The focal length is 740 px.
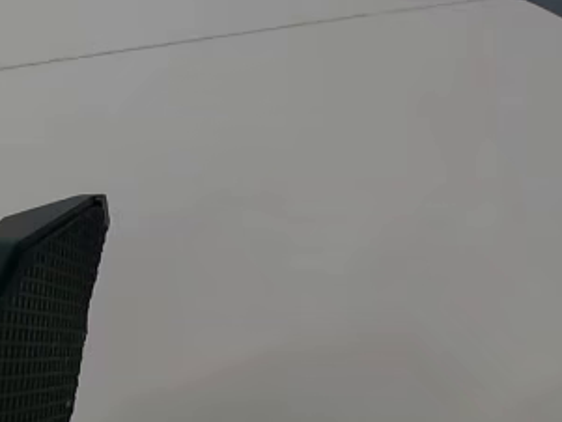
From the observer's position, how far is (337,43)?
0.34 m

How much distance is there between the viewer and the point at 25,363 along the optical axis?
0.244 ft

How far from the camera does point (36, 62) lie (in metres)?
0.32

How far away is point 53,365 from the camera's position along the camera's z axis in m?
0.08

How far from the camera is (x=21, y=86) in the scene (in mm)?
300

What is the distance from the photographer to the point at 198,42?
0.34 meters

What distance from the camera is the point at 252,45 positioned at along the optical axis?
0.34 meters
